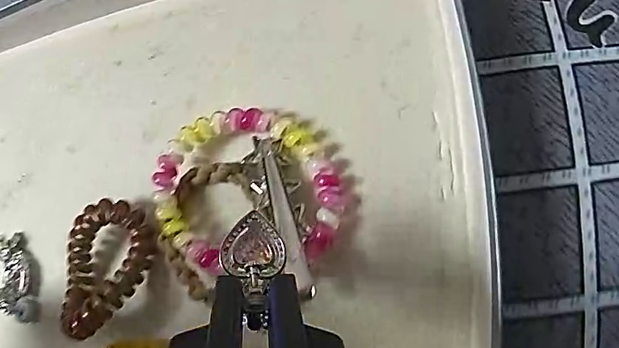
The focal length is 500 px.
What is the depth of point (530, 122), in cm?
15.7
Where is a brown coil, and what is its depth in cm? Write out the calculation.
Position in the image: (90, 303)
Opposite edges: (105, 323), (117, 200)
Size in the image = √((117 - 105)² + (323 - 200)²) = 124 px
Physical size ≈ 5.0 cm
Depth = focal length × physical size / size in the image = 500 × 5.0 / 124 = 20.2 cm
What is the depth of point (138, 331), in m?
0.198
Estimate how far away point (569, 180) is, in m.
0.147
